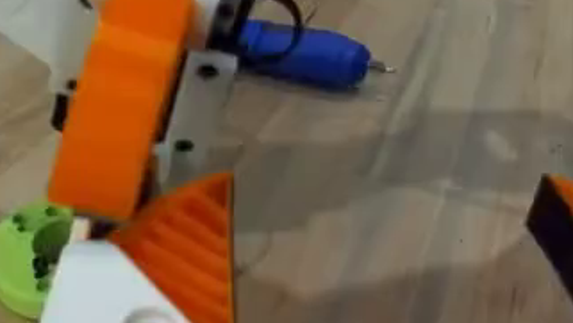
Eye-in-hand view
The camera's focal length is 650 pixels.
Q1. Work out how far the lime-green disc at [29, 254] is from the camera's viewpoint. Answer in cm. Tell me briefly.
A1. Looks like 35.1 cm.

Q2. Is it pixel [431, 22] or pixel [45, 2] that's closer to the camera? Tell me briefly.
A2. It looks like pixel [45, 2] is nearer.

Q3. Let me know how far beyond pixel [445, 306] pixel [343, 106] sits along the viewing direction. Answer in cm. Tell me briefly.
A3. Approximately 17.0 cm.

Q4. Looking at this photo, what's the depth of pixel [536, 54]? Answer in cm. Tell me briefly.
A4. 67.7 cm.

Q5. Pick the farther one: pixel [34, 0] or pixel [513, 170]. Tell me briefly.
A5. Looks like pixel [513, 170].

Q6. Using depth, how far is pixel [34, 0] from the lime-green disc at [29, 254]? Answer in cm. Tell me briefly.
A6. Somewhere around 16.5 cm.

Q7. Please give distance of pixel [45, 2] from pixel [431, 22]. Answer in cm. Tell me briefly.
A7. About 54.0 cm apart.

